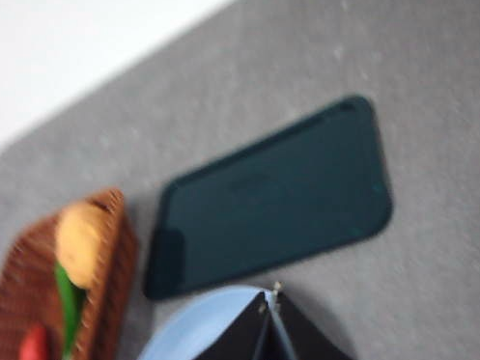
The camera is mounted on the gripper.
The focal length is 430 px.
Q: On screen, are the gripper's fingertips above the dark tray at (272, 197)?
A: no
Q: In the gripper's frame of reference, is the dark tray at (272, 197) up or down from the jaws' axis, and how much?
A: 2.4 inches down
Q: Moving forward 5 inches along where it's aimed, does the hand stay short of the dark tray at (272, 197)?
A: yes
